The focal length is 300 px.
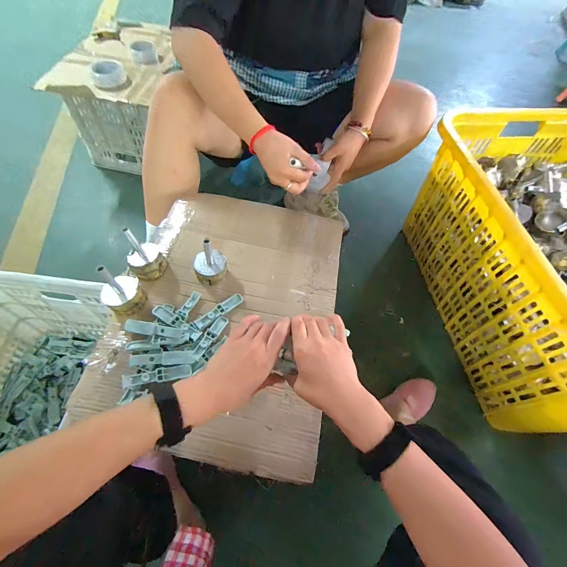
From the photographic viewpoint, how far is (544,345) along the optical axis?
0.602 m

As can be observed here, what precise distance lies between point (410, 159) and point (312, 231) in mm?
682

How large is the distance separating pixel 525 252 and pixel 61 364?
1.074 meters

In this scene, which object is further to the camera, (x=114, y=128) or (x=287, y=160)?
(x=114, y=128)

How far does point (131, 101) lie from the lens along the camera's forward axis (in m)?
0.949

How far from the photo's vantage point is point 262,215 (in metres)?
0.717

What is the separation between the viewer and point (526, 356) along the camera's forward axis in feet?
2.123

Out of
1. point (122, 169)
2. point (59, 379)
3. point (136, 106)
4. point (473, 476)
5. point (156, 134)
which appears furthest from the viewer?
point (122, 169)

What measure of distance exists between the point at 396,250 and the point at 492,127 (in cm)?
44.7

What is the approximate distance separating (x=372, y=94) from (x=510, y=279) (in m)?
0.535

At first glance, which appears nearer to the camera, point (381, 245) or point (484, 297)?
point (484, 297)

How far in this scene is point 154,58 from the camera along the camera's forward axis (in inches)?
41.44

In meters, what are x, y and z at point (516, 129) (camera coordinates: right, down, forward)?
(0.711, -0.472, 0.916)

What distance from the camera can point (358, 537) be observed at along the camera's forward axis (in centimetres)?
61.7

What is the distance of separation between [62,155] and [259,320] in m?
1.294

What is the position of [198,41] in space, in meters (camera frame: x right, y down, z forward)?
(-0.158, -0.450, 0.558)

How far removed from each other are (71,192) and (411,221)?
1242 millimetres

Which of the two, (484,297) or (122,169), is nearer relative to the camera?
(484,297)

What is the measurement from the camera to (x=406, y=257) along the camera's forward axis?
3.464ft

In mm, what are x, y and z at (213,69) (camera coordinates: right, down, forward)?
(-137, -417, 584)

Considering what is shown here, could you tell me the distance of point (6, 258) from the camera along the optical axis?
40.33 inches

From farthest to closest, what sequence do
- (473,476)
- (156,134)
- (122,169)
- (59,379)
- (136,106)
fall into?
(122,169), (136,106), (59,379), (156,134), (473,476)

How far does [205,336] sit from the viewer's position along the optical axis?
52.1cm
